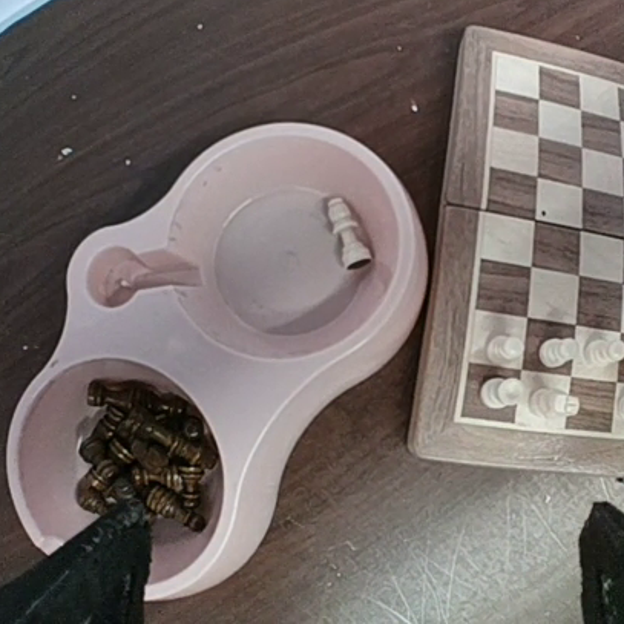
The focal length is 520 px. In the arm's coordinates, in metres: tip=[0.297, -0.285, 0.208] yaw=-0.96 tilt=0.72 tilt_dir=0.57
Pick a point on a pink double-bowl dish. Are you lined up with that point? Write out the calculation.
Pink double-bowl dish: at (220, 298)
Going straight down, the gripper lands at: (356, 465)
Error right in the image ~ -0.080 m
Error up in the image ~ 0.094 m
Image right, in the arm's axes = (cos(yaw), sin(yaw)) = (cos(-0.96), sin(-0.96)) = (0.574, -0.819)
Image up, in the arm's axes = (-sin(yaw), cos(yaw)) = (0.819, 0.574)
Move = error right * image right + error up * image up = -0.080 * (0.574, -0.819) + 0.094 * (0.819, 0.574) = (0.031, 0.119) m
New position = tip + move = (0.297, -0.285) + (0.031, 0.119) = (0.328, -0.166) m
Length of the move = sqrt(0.031**2 + 0.119**2) = 0.123 m
Lined up (within 0.02 m)? 0.123 >= 0.02, so no
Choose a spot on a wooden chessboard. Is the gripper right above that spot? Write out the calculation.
Wooden chessboard: at (618, 206)
Going straight down, the gripper lands at: (356, 465)
Error right in the image ~ 0.165 m
Error up in the image ~ 0.150 m
Image right, in the arm's axes = (cos(yaw), sin(yaw)) = (cos(-0.96), sin(-0.96)) = (0.574, -0.819)
Image up, in the arm's axes = (-sin(yaw), cos(yaw)) = (0.819, 0.574)
Move = error right * image right + error up * image up = 0.165 * (0.574, -0.819) + 0.150 * (0.819, 0.574) = (0.218, -0.049) m
New position = tip + move = (0.297, -0.285) + (0.218, -0.049) = (0.515, -0.334) m
Length of the move = sqrt(0.218**2 + (-0.049)**2) = 0.223 m
Lined up (within 0.02 m)? 0.223 >= 0.02, so no
